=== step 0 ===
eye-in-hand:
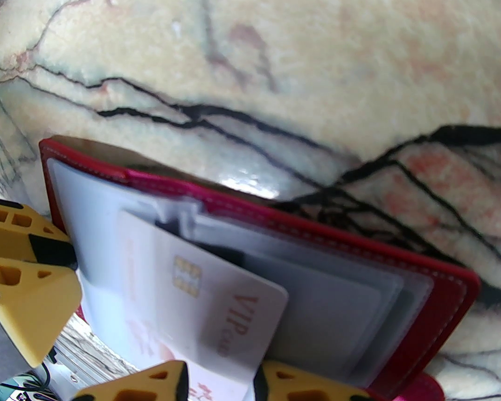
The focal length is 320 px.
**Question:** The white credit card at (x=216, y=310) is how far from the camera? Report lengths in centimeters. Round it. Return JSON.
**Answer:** {"answer_cm": 9}

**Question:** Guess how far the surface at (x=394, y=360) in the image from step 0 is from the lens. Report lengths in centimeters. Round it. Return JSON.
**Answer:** {"answer_cm": 7}

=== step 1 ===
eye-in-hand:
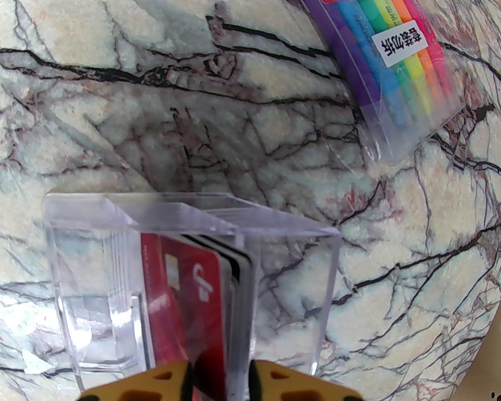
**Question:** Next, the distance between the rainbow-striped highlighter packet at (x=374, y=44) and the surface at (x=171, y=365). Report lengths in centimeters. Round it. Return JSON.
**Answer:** {"answer_cm": 18}

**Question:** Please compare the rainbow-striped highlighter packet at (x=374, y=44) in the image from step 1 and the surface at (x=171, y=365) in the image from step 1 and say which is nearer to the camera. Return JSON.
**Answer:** {"answer": "surface at (x=171, y=365) in the image from step 1"}

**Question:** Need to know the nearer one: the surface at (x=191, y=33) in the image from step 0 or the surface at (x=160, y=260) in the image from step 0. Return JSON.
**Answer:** {"answer": "surface at (x=191, y=33) in the image from step 0"}

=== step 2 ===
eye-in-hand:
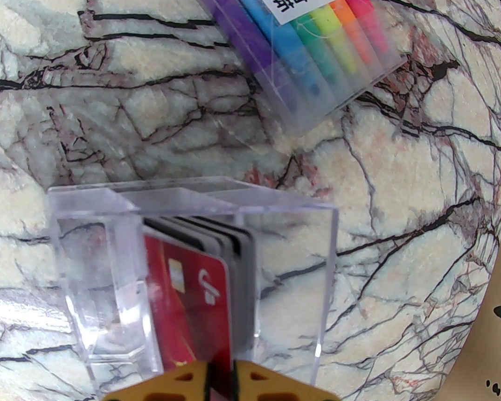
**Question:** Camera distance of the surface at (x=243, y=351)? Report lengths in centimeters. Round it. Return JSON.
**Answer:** {"answer_cm": 8}

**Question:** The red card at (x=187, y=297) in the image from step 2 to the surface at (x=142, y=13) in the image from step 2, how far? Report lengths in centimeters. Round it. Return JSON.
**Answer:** {"answer_cm": 13}

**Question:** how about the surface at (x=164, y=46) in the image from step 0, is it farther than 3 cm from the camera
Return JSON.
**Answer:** {"answer": true}

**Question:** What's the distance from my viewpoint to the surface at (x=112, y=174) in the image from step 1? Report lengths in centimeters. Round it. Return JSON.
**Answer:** {"answer_cm": 14}

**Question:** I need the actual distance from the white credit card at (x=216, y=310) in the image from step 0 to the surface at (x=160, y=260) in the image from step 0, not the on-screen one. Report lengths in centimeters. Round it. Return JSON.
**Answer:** {"answer_cm": 2}

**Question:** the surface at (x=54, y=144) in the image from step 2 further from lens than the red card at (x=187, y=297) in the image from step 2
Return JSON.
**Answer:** {"answer": true}

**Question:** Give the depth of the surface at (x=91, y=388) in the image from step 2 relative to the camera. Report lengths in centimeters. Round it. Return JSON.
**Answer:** {"answer_cm": 16}

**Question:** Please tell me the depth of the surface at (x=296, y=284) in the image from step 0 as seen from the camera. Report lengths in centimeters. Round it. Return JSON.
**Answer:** {"answer_cm": 7}

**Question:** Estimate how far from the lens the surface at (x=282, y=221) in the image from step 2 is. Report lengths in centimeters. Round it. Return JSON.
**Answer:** {"answer_cm": 17}

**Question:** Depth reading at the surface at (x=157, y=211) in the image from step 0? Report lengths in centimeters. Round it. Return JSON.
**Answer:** {"answer_cm": 8}

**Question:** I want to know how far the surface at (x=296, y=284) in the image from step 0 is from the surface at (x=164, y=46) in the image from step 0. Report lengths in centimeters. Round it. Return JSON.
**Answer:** {"answer_cm": 7}

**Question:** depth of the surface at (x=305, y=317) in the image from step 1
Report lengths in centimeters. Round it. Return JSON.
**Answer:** {"answer_cm": 18}

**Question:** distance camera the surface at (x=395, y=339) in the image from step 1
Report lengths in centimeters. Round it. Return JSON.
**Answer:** {"answer_cm": 22}

